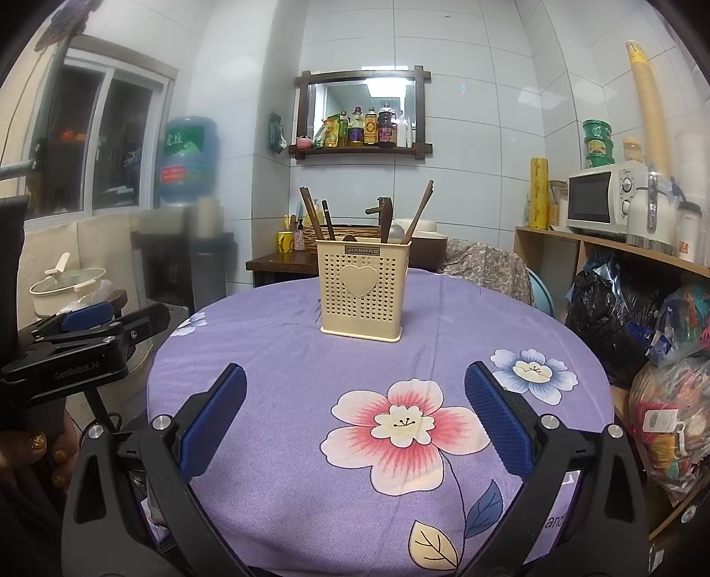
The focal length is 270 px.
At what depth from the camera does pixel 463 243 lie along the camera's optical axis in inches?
43.76

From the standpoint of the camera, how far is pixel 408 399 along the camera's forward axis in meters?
0.286

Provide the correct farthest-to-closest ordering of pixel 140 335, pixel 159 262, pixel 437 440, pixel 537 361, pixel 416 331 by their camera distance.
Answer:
pixel 159 262 > pixel 416 331 > pixel 537 361 > pixel 437 440 > pixel 140 335

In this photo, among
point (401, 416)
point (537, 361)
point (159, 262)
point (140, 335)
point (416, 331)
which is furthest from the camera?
point (159, 262)

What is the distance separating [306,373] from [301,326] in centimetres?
14.8

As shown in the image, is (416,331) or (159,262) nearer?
(416,331)

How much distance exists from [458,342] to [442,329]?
5.0cm

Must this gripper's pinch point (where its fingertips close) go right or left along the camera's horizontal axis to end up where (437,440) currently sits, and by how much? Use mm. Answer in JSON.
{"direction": "right", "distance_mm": 76}

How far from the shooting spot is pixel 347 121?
1.261m

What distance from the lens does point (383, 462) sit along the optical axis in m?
0.199

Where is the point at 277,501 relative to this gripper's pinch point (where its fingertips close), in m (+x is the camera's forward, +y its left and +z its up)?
(0.023, 0.060, -0.125)

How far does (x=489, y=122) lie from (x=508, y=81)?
0.356 metres

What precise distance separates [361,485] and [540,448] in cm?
16.9

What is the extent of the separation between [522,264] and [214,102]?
1590 mm

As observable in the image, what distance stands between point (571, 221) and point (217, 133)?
5.397 feet

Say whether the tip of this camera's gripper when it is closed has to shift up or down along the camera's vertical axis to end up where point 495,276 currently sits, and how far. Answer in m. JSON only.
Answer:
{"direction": "up", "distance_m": 0.073}

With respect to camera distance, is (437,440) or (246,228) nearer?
(437,440)

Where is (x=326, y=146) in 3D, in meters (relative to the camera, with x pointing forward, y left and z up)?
(1.291, 0.153, 0.730)

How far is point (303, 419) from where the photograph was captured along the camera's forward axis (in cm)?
25.0

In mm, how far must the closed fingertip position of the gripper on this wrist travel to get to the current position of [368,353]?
265

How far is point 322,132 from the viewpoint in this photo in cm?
127.9

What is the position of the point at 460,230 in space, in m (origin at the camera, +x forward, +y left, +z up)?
(1.365, -0.562, 0.299)

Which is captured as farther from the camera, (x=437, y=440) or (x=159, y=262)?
(x=159, y=262)

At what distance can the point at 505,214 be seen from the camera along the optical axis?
50.86 inches

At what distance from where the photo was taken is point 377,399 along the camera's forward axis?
286mm

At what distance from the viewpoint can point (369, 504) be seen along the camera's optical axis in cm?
15.6

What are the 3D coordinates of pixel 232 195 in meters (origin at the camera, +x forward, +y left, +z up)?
(1.112, 0.564, 0.414)
